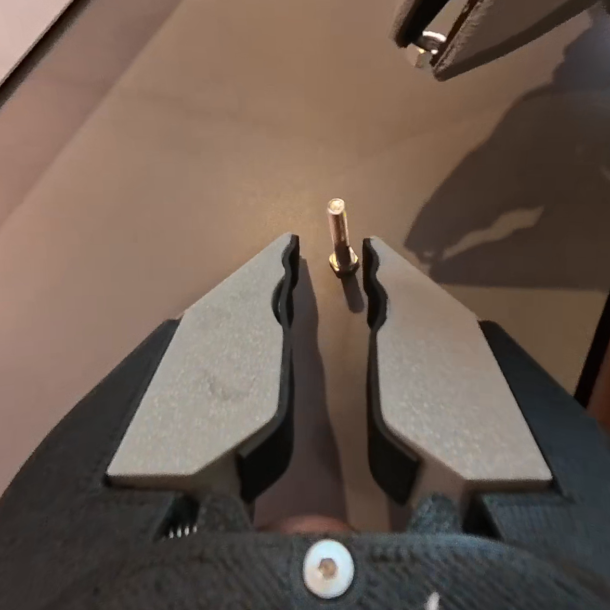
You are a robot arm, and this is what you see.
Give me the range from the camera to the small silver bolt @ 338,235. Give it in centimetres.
14.6 centimetres

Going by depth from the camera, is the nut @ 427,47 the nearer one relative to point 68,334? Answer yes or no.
Yes

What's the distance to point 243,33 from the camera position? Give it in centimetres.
19.0 centimetres

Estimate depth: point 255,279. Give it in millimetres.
108 millimetres

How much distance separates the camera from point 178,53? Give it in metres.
0.190 metres

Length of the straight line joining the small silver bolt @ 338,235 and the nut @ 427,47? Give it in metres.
0.064 metres

